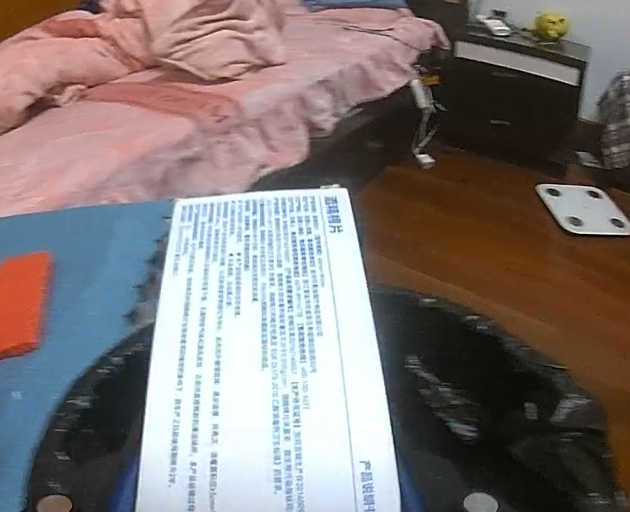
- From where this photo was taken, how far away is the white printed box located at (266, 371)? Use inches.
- Roughly 4.0 inches from the viewpoint.
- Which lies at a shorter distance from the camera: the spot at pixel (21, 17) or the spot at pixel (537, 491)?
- The spot at pixel (537, 491), I think.
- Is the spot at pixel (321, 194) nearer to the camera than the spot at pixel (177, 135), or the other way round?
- The spot at pixel (321, 194), by the look of it.
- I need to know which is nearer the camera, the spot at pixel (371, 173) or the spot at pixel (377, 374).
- The spot at pixel (377, 374) is the nearer one.
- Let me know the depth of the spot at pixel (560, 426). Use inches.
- 9.6 inches or so.
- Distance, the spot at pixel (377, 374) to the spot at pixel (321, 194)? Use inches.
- 2.4 inches
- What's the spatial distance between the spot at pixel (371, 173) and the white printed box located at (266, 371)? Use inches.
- roughly 58.2 inches
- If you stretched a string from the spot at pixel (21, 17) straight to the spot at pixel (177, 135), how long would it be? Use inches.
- About 114.4 inches, straight-line.
